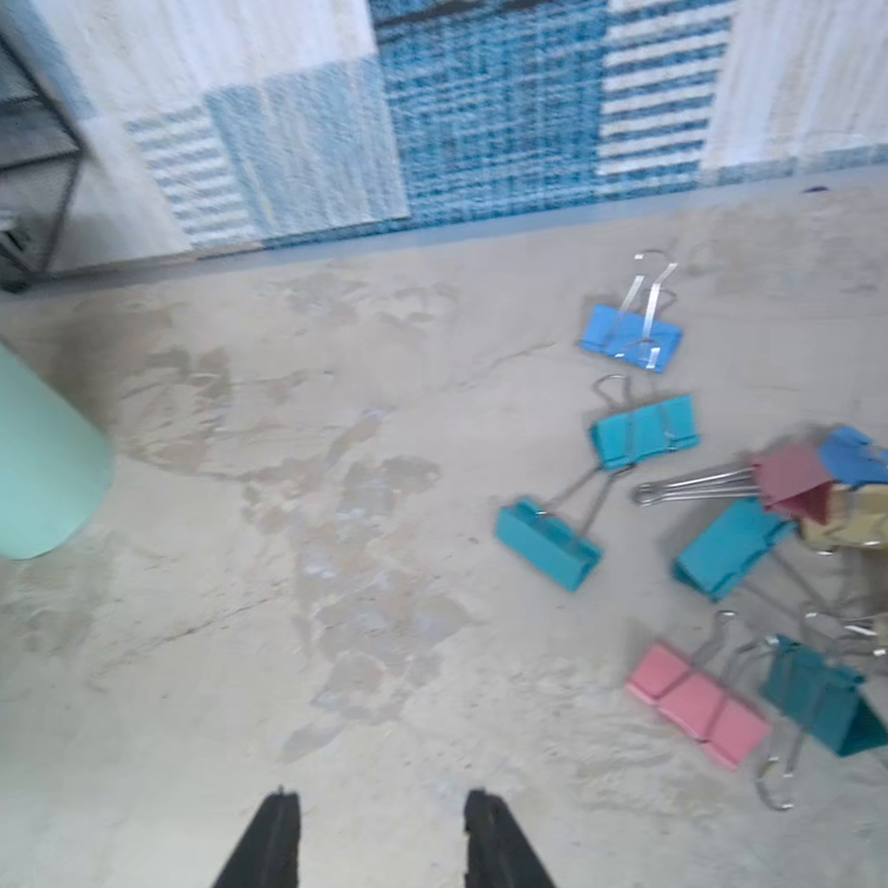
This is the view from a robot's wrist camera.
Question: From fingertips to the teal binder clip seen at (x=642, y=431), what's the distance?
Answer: 27.2 cm

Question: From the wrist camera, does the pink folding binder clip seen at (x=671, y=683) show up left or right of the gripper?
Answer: right

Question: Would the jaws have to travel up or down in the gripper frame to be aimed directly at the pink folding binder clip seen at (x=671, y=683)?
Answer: down

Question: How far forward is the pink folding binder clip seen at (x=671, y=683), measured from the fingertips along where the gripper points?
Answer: 13.3 cm

